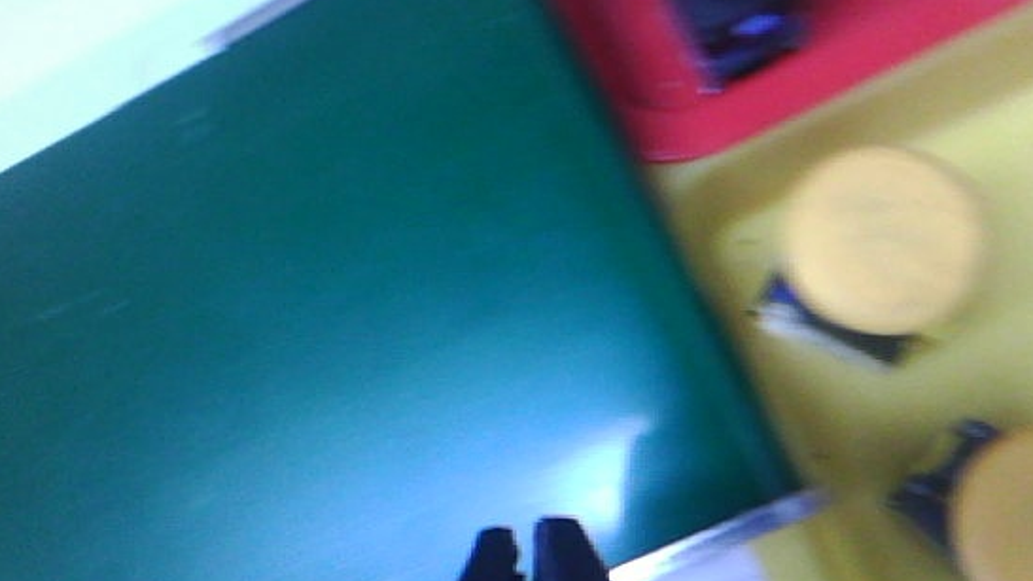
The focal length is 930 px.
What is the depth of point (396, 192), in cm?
21.6
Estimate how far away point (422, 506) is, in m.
0.205
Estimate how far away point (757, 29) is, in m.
0.240
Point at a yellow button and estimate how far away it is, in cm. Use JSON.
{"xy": [882, 239], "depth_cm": 18.5}
